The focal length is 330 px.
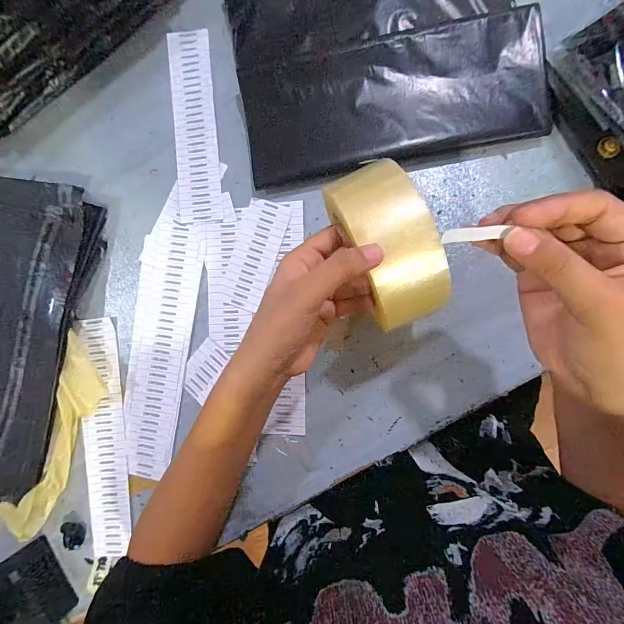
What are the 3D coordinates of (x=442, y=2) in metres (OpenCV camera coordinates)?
(0.122, -0.289, 0.311)

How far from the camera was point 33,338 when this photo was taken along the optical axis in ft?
1.076

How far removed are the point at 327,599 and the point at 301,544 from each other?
0.072 meters

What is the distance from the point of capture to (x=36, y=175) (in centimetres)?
34.7

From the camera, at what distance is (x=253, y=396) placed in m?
0.222

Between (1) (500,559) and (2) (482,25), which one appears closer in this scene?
(1) (500,559)

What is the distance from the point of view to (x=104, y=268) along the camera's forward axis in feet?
1.125

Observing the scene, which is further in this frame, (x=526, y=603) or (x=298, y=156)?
(x=298, y=156)

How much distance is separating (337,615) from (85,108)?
1.622ft

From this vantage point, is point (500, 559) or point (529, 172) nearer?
point (500, 559)

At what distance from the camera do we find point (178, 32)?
350mm

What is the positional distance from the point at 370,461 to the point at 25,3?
501mm

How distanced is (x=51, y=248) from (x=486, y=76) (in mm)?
444

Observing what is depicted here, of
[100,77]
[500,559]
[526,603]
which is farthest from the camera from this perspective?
[100,77]

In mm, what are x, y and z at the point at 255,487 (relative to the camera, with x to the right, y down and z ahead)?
(-55, 170, 325)

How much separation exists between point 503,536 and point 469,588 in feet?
0.135

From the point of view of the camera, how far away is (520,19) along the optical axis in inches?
11.88

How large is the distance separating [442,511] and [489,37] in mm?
418

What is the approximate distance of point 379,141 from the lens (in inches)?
12.48

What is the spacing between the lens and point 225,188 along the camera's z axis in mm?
340

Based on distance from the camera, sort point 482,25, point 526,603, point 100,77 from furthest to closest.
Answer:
point 100,77 > point 482,25 > point 526,603

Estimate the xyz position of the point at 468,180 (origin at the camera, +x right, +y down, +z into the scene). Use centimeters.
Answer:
(15.2, -12.8, 32.4)

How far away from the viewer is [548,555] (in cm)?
20.9
